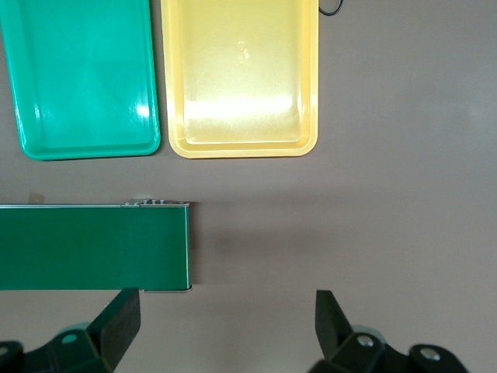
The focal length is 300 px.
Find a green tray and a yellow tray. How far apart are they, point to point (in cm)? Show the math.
Green tray: at (78, 78), depth ~ 54.2 cm
Yellow tray: at (240, 78), depth ~ 54.4 cm
Gap across the image ~ 29.4 cm
Depth gap = 54.4 - 54.2 = 0.2 cm
Straight-line distance = sqrt(gap across the image**2 + depth gap**2) = sqrt(29.4**2 + 0.2**2) = 29.4 cm
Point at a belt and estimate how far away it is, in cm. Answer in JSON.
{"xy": [92, 245], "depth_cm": 51.5}
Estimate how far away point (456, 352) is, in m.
0.623
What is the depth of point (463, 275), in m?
0.601
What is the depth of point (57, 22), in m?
0.528
